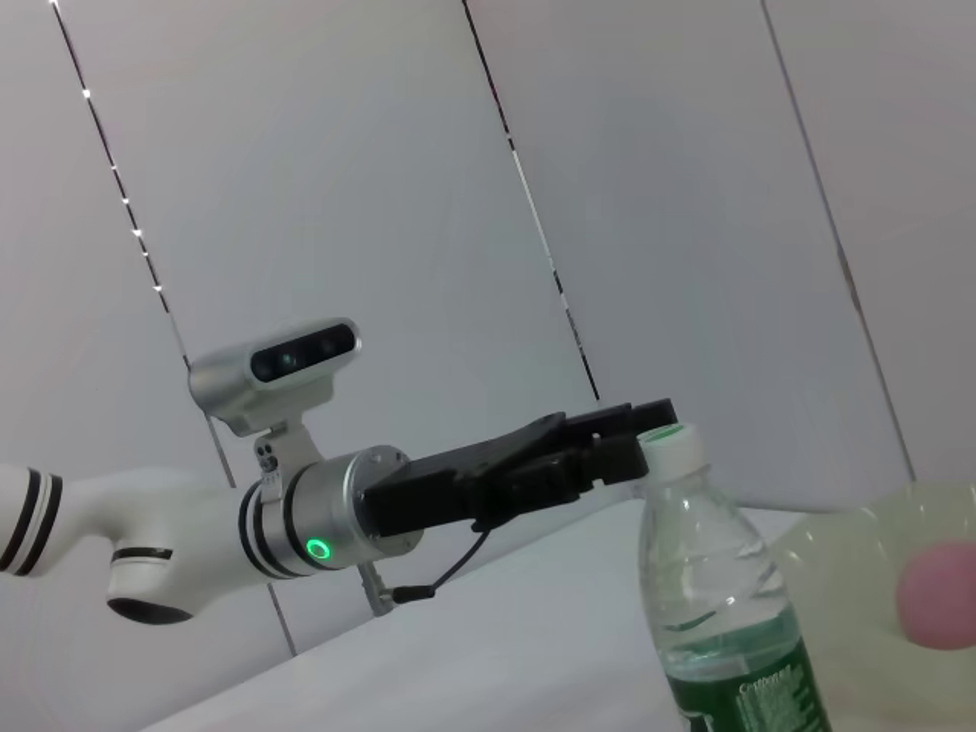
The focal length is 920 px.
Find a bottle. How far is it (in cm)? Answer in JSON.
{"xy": [720, 613], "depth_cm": 37.0}
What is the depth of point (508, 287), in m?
1.02
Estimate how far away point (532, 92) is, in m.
0.96
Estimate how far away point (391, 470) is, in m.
0.48
